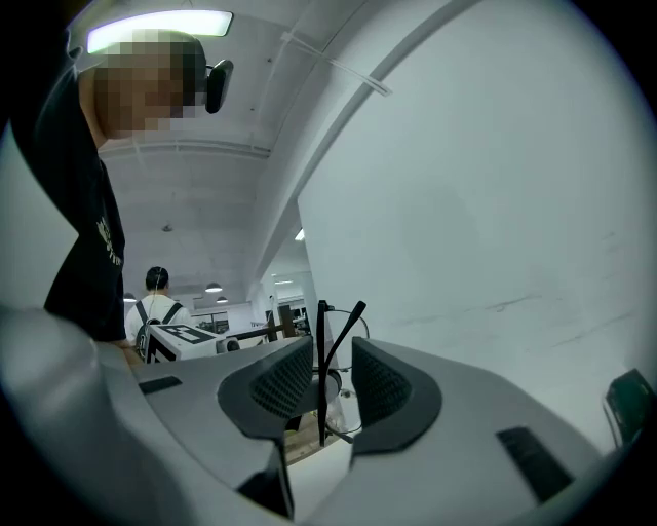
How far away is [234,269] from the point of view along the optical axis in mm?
5623

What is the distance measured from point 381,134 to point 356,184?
26.4cm

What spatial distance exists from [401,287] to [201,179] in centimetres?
334.5

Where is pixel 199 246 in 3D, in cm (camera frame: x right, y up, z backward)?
(-391.0, 42.4, -383.7)

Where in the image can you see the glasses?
[322,353]

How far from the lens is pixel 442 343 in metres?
0.414

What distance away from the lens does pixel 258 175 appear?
249.7 cm

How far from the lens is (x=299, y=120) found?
1255 millimetres

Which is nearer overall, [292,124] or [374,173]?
[374,173]

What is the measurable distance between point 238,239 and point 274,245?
9.455ft

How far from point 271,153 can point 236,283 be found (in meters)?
5.003

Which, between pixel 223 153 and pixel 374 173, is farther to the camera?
pixel 223 153

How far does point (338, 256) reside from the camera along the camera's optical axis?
876 millimetres

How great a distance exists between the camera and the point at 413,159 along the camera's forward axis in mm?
469

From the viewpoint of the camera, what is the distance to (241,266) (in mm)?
5507

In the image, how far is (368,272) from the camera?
0.694 meters

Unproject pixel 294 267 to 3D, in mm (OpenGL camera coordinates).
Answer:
(-1170, -244, -4976)

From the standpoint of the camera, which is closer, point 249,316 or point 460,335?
point 460,335
